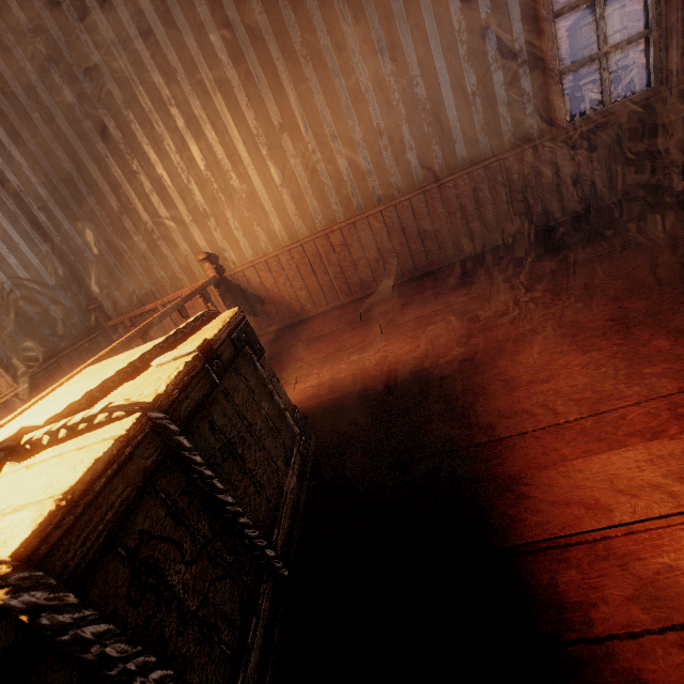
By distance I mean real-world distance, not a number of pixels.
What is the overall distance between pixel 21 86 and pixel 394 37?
141 inches

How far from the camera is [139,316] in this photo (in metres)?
4.28

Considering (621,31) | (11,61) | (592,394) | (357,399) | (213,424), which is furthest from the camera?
(621,31)

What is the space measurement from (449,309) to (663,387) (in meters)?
1.54

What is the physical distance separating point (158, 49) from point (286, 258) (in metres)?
2.15

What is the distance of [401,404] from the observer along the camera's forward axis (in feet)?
6.51

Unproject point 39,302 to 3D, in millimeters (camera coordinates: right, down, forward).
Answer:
(-3225, -415, 3641)

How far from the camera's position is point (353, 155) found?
11.2 feet

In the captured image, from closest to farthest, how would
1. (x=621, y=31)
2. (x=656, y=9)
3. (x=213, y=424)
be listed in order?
(x=213, y=424) < (x=656, y=9) < (x=621, y=31)

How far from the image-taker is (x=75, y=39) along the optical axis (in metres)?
3.12

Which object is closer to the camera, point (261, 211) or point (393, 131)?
point (393, 131)

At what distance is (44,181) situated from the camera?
12.1 feet

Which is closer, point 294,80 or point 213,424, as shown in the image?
point 213,424

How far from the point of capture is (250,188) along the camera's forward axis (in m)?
3.61

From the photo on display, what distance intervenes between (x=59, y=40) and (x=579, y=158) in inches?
196

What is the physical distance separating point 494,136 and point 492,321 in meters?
2.09

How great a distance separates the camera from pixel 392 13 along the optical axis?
2.94m

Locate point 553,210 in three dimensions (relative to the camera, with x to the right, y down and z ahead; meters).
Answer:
(2.17, -1.36, 3.51)

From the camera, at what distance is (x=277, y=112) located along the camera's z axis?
3.30 meters

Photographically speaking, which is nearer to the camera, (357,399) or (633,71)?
(357,399)

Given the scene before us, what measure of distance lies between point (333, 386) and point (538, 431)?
1355 mm

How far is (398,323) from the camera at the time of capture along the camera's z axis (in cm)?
295

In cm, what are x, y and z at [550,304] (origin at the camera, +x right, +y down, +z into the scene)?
(139, -25, 228)
